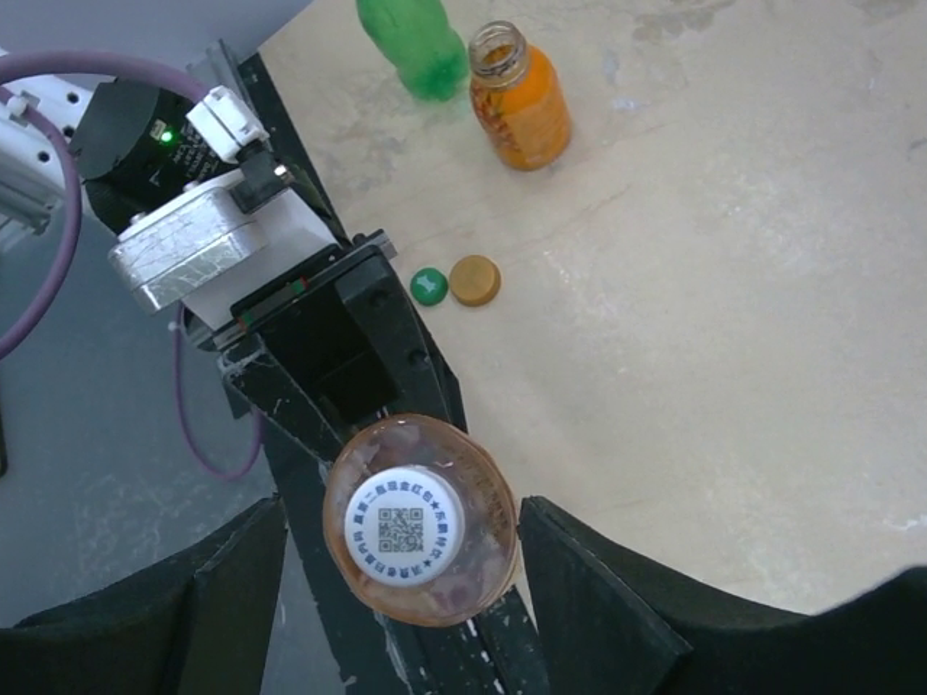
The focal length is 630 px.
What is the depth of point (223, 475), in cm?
55.4
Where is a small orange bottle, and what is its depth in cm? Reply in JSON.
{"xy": [514, 80], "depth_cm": 41.9}
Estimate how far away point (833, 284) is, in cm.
40.0
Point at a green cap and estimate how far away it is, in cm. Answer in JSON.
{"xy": [429, 283], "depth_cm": 50.9}
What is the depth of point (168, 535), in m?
0.563
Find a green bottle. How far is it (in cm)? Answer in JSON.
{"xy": [438, 54], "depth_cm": 51.1}
